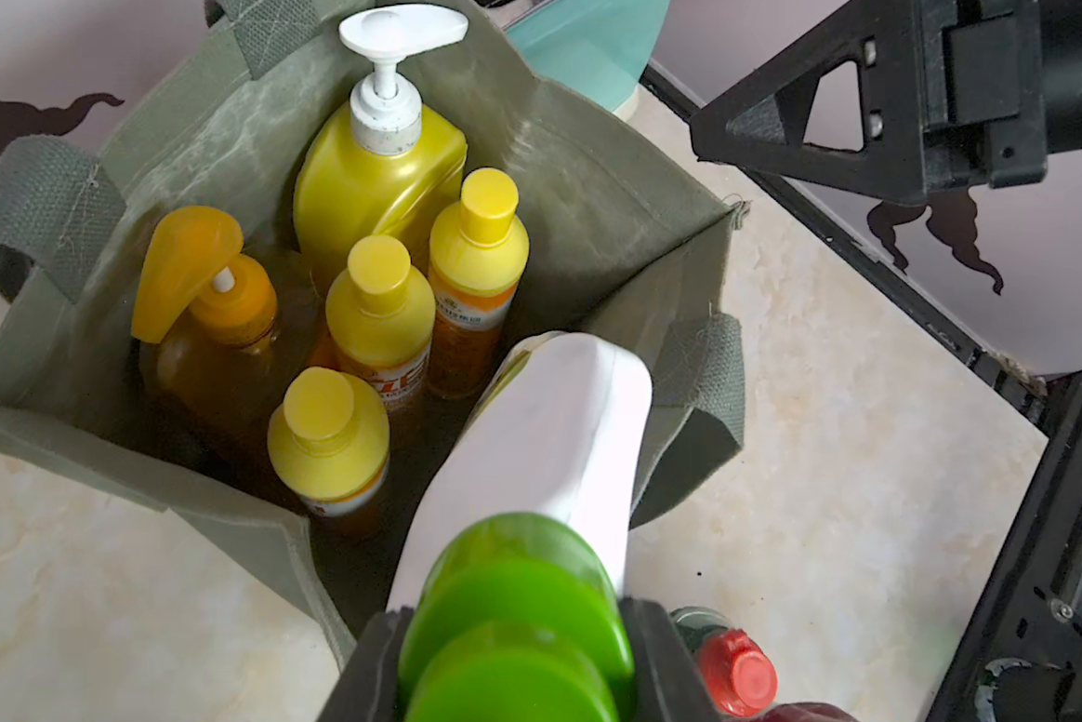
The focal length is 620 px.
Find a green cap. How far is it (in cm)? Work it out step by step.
Location: (513, 657)
Opposite edges: (403, 694), (633, 696)
Apparent size = sqrt((633 - 403)^2 + (696 - 694)^2) = 230 px
Physical size: about 2.8 cm
Depth = focal length * physical size / apparent size = 620 * 2.8 / 230 = 7.5 cm
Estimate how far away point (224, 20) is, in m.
0.236
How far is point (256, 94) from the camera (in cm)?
26.0
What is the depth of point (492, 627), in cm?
7.4
